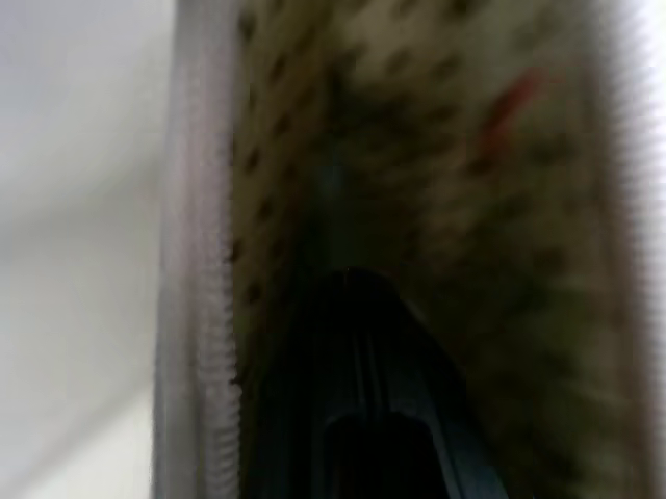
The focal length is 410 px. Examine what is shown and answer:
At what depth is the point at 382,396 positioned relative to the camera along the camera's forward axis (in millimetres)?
57

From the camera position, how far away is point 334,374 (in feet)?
0.194

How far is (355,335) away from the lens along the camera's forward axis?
65mm

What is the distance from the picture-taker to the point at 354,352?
6.2cm

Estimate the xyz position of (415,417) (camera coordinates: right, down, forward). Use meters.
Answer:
(0.012, 0.023, 0.056)

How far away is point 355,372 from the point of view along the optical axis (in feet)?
0.196

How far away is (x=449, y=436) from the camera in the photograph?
5.4cm

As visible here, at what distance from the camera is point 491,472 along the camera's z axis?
52 millimetres

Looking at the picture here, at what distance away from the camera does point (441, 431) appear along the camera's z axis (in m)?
0.054

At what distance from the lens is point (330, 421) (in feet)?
0.179
